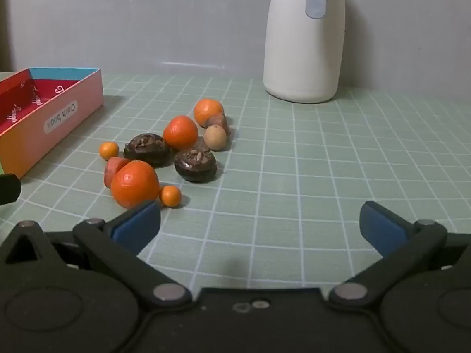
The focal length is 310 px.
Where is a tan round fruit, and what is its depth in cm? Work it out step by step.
Position in the image: (214, 134)
Opposite edges: (210, 125), (219, 150)
Apparent size = √((219 − 210)² + (150 − 125)²) = 27 px
Physical size ≈ 2.9 cm
Depth = focal length × physical size / apparent size = 310 × 2.9 / 27 = 33.3 cm
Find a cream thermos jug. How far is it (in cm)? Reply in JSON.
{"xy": [306, 9], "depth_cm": 37.4}
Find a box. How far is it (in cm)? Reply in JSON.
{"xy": [21, 121], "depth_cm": 24.5}
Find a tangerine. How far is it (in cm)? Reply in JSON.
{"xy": [134, 184], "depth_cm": 22.5}
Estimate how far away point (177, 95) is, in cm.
48.2
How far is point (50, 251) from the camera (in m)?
0.06
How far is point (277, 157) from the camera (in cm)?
33.7
